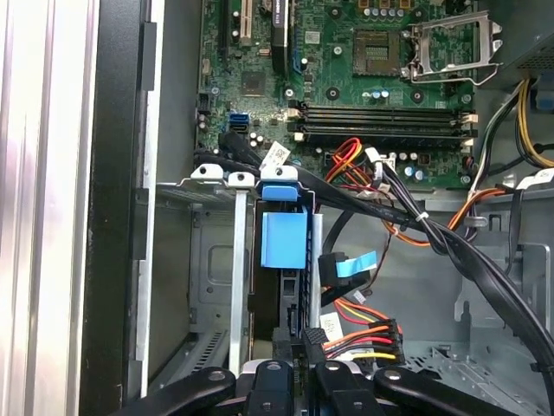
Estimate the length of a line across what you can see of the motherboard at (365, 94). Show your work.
Actual span ≈ 24.1 cm
Opposite edges: (199, 94), (472, 94)
Apparent span = 472 - 199 = 273 px
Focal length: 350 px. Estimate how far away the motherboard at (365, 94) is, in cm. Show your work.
Distance = focal length × actual span / apparent span = 350 × 24.1 / 273 = 30.9 cm
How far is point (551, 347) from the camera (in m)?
0.182
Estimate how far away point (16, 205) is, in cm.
32.7
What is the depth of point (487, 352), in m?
0.277
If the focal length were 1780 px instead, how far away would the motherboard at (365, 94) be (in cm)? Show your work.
Distance = focal length × actual span / apparent span = 1780 × 24.1 / 273 = 157.1 cm
